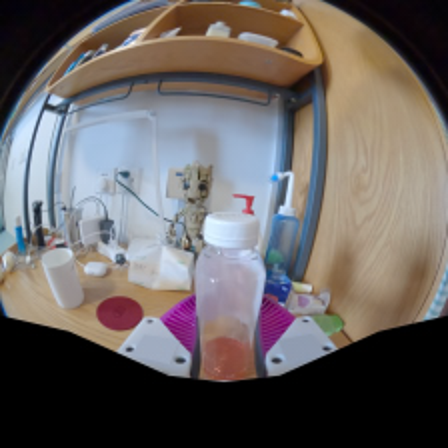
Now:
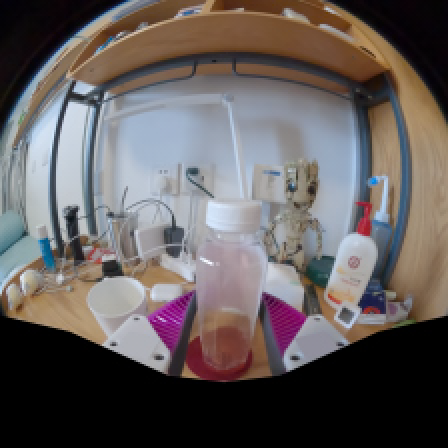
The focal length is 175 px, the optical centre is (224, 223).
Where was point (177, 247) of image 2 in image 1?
[106, 234]
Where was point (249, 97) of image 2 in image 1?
[176, 109]
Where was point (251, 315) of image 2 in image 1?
moved
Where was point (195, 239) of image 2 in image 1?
[126, 231]
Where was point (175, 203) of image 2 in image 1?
[111, 200]
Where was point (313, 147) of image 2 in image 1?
[227, 151]
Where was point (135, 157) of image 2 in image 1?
[85, 161]
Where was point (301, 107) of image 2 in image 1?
[221, 115]
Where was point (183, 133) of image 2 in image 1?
[120, 142]
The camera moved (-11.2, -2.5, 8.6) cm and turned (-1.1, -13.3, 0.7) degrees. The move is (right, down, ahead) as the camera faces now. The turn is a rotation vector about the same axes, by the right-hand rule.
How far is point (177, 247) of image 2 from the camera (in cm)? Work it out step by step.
Match in image 1: (106, 234)
Lens distortion: too large to triangulate
Depth by eye ≈ 36.3 cm
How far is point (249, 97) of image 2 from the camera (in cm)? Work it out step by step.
Match in image 1: (176, 109)
Lens distortion: too large to triangulate
Depth by eye ≈ 36.6 cm
